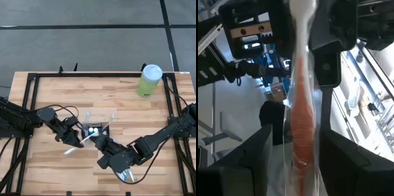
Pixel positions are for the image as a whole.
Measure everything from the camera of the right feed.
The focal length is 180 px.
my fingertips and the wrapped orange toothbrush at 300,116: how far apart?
22 mm
